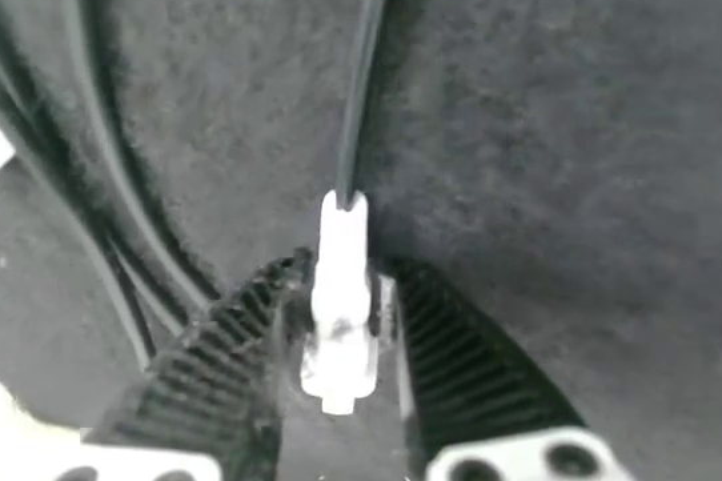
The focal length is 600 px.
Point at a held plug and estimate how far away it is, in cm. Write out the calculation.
Position in the image: (337, 360)
Opposite edges: (310, 299), (371, 307)
Apparent size = √((371 − 310)² + (307 − 299)²) = 62 px
Real size ≈ 1.2 cm
Distance = focal length × real size ÷ apparent size = 600 × 1.2 ÷ 62 = 11.6 cm
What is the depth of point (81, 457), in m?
0.08
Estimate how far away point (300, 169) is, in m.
0.11
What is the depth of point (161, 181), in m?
0.12
